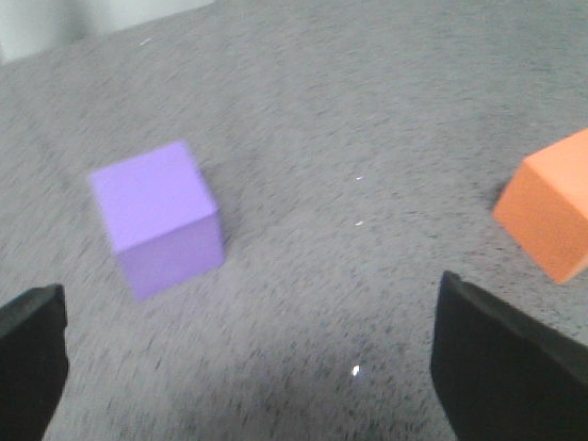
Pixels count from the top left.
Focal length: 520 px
Which direction, left or right in the image, do you nudge the orange block at pixel [541, 209] to move it farther from the purple cube at pixel [153, 196]?
Answer:
right
To back away from the purple cube at pixel [153, 196], should the gripper move toward the left or right side of the image?
Answer:
right
